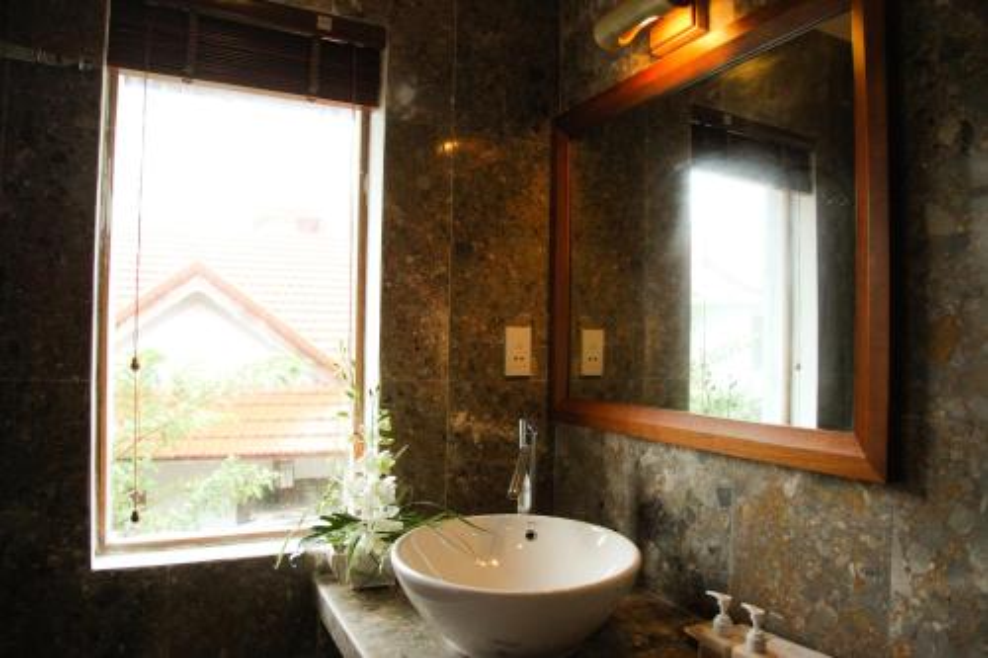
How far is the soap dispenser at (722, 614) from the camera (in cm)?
103.3
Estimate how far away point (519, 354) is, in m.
1.61
